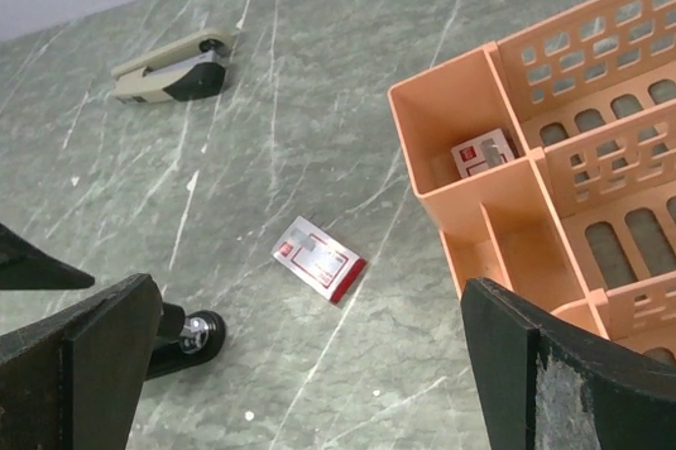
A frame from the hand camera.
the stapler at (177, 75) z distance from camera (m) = 0.557
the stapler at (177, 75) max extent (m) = 0.132
